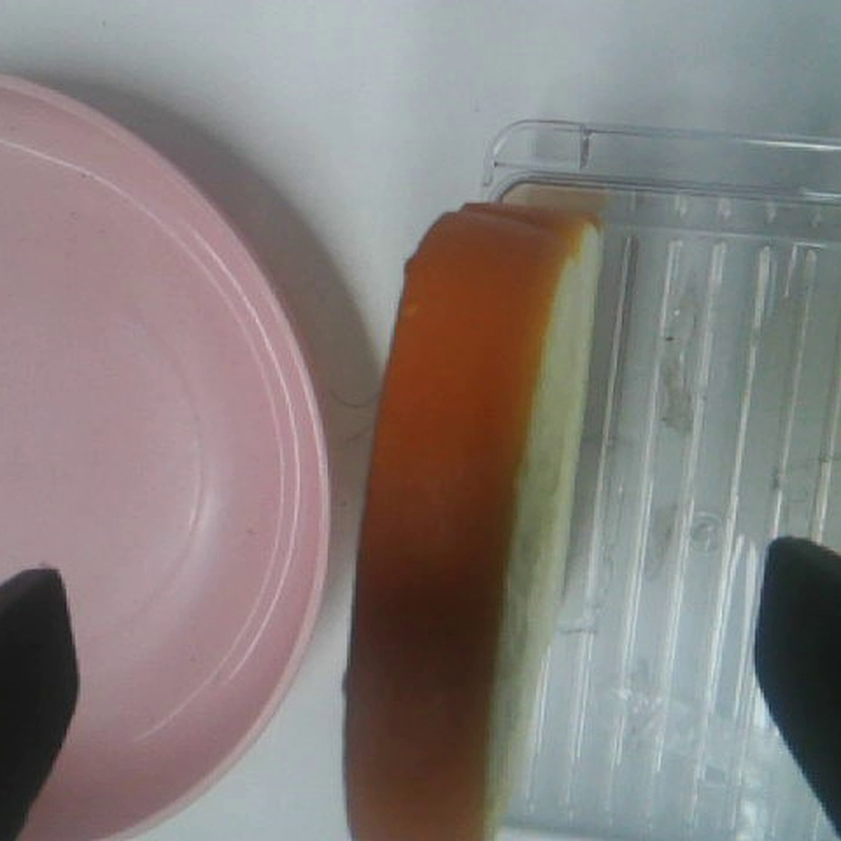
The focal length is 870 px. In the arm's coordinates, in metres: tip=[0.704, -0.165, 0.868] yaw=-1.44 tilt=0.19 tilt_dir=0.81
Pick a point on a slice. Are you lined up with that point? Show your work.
Slice: at (479, 428)
Going straight down, the gripper lands at: (400, 617)
Gap right in the picture ≈ 0.010 m
Gap up in the picture ≈ 0.031 m
Picture right, in the arm's axes = (cos(yaw), sin(yaw)) = (cos(-1.44), sin(-1.44)) = (0.130, -0.991)
Picture up, in the arm's axes = (-sin(yaw), cos(yaw)) = (0.991, 0.130)
Move = gap right × picture right + gap up × picture up = 0.010 × (0.130, -0.991) + 0.031 × (0.991, 0.130) = (0.032, -0.006) m
New position = tip + move = (0.704, -0.165) + (0.032, -0.006) = (0.736, -0.171) m
Length of the move = √(0.032² + (-0.006)²) = 0.033 m
Lined up (within 0.02 m)? 0.033 ≥ 0.02, so no
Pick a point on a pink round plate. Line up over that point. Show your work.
Pink round plate: at (74, 384)
Going straight down, the gripper lands at: (400, 617)
Gap right in the picture ≈ -0.104 m
Gap up in the picture ≈ 0.005 m
Picture right, in the arm's axes = (cos(yaw), sin(yaw)) = (cos(-1.44), sin(-1.44)) = (0.130, -0.991)
Picture up, in the arm's axes = (-sin(yaw), cos(yaw)) = (0.991, 0.130)
Move = gap right × picture right + gap up × picture up = -0.104 × (0.130, -0.991) + 0.005 × (0.991, 0.130) = (-0.009, 0.104) m
New position = tip + move = (0.704, -0.165) + (-0.009, 0.104) = (0.695, -0.061) m
Length of the move = √((-0.009)² + 0.104²) = 0.104 m
Lined up before moving (within 0.02 m)? 0.104 ≥ 0.02, so no
